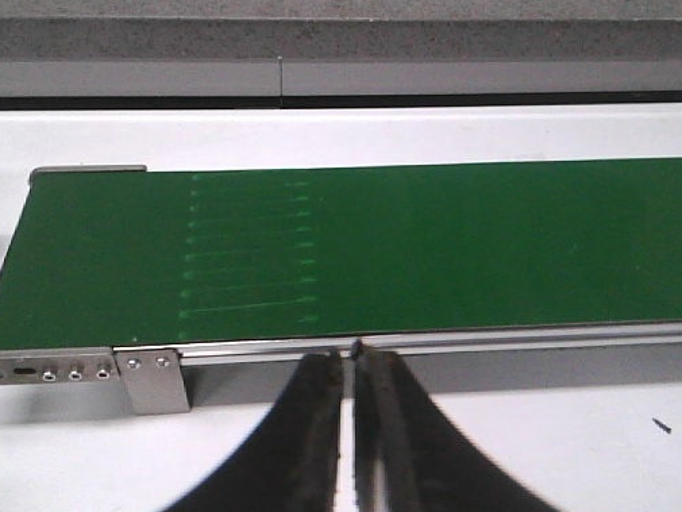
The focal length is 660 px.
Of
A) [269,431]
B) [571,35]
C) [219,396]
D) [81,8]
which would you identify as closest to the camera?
[269,431]

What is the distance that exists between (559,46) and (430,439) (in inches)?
23.25

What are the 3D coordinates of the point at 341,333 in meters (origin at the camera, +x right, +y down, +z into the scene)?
(0.000, 0.044, 0.382)

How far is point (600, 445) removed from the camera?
0.42m

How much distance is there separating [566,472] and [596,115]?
0.38 m

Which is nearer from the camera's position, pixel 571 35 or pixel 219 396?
pixel 219 396

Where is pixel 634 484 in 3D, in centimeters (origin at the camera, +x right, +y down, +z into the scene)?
(17.5, 13.6, 39.9)

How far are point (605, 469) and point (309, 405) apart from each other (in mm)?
366

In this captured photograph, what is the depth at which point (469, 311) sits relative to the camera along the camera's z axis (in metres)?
0.39

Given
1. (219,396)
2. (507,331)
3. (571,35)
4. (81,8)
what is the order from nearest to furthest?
(507,331)
(219,396)
(81,8)
(571,35)

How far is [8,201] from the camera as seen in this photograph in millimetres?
538

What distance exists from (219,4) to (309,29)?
0.264 ft

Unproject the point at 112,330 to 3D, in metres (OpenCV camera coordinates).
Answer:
(-0.129, 0.042, 0.378)

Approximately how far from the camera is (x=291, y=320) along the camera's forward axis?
0.39 metres

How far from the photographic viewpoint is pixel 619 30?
0.59m

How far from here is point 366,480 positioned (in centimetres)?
10.4

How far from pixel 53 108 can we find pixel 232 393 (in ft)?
1.17

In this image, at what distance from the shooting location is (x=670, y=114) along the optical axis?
651mm

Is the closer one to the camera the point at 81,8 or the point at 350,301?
the point at 350,301

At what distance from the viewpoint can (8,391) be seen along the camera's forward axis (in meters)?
0.43

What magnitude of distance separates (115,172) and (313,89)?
0.761ft

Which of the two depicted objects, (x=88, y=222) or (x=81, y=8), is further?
(x=81, y=8)

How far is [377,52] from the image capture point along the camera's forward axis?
595 millimetres
